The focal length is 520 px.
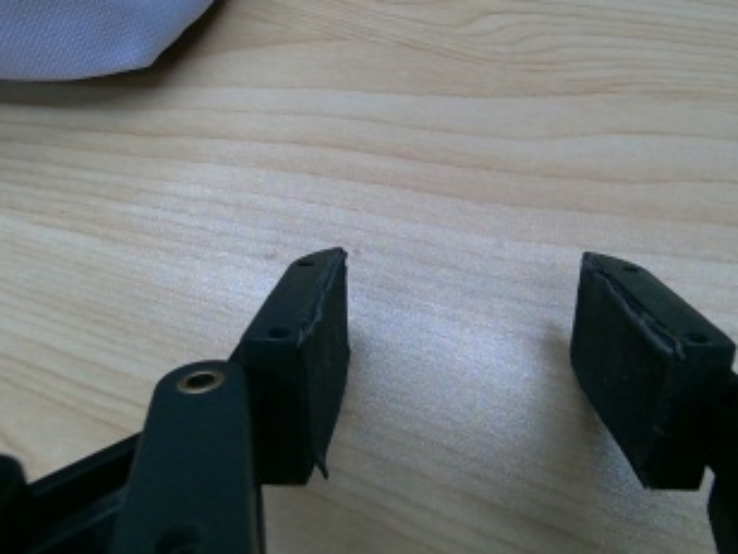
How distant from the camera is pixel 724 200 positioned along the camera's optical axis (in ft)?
0.406

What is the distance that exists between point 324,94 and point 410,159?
3.4 cm

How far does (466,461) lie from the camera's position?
0.326 ft

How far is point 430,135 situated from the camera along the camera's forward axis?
14.0 cm

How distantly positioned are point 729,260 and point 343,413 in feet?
0.317

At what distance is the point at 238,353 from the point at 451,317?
56mm

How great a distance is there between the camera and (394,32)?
0.161 m

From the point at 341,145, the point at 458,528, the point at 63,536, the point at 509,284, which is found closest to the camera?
the point at 63,536

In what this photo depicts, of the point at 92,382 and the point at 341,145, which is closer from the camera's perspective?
the point at 92,382

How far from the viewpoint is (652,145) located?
0.438ft

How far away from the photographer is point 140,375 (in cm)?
11.3

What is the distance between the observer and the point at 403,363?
0.110 m

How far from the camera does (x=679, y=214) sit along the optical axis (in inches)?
4.84

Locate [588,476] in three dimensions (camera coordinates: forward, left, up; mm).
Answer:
(96, -42, -38)

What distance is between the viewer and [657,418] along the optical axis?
68 mm

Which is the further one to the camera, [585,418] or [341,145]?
[341,145]

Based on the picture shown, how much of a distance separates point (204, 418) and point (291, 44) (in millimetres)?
132

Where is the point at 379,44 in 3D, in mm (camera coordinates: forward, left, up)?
(159, -4, 71)

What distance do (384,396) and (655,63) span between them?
5.03 inches

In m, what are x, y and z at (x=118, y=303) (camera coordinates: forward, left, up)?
(0.122, 0.056, -0.006)

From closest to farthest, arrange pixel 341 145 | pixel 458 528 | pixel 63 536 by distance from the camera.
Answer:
pixel 63 536 < pixel 458 528 < pixel 341 145

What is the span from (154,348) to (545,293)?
87mm

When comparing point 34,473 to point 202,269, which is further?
point 202,269
